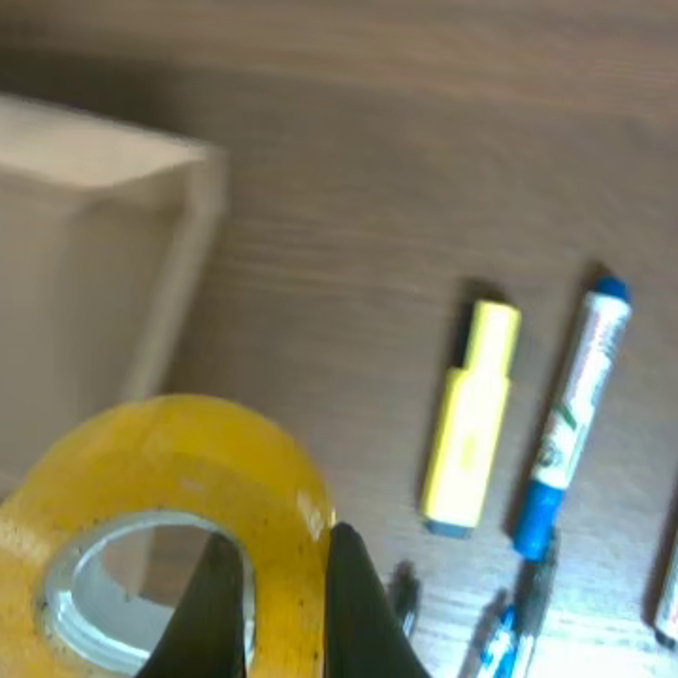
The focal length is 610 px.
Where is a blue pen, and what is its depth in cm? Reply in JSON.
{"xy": [605, 302], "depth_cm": 28.3}
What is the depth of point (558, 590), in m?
0.313
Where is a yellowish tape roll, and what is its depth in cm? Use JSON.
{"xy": [177, 460], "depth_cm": 8.7}
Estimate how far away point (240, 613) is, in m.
0.072
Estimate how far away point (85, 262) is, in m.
0.258
